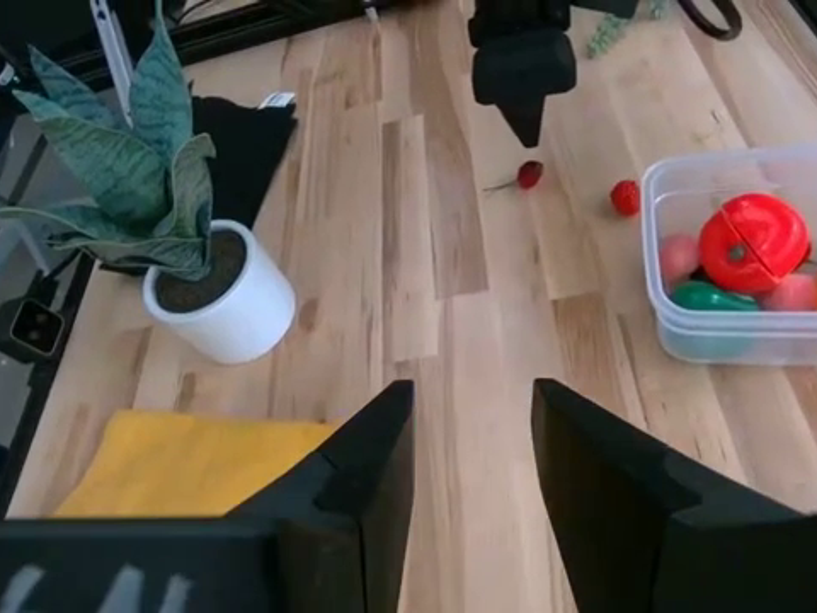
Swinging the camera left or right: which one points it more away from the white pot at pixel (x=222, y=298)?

right

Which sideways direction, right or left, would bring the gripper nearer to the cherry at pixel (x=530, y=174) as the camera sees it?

right

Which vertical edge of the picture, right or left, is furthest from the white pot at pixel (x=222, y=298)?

right

